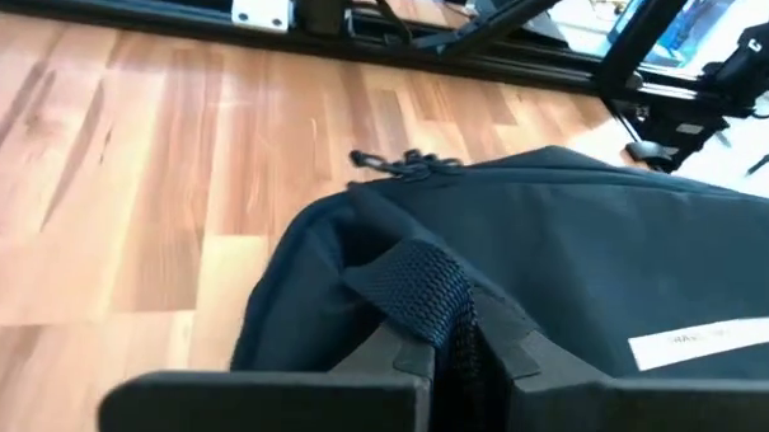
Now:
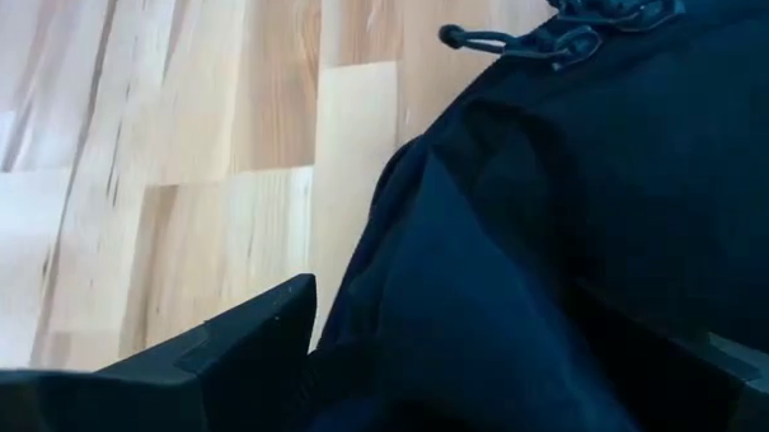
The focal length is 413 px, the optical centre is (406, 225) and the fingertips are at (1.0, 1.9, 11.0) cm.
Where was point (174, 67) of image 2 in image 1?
[56, 220]
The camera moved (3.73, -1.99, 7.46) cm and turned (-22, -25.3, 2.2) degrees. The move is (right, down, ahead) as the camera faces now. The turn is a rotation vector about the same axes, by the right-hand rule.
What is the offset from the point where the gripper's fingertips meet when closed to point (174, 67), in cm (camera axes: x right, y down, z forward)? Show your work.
In image 1: (56, 220)
Lens distortion: small
Corrected for the turn = (56, 220) rotated by (22, 25.3, -2.2) degrees = (281, 79)
Disparity in x = 281 − 174 = 107 px
Pixels from centre = 281 − 406 = -125 px
Depth = (focal length × move right − pixels from centre × move ahead) ÷ disparity = (413 × 3.73 − (-125) × 7.46) ÷ 107 = (1540.49 − (-932.5)) ÷ 107 = 2472.99 ÷ 107 = 23.1 cm
Right of the camera = (x − centre x) × depth ÷ focal length = (174 − 406) × 23.1 ÷ 413 = -13.0 cm
Down from the camera = (y − centre y) × depth ÷ focal length = (67 − 225) × 23.1 ÷ 413 = -8.8 cm
Offset = (right, down, depth) − fingertips = (-13.0, -8.8, 23.1) − (1.0, 1.9, 11.0) = (-14.0, -10.7, 12.1) cm
If I closed now, would that point be between the fingertips? no
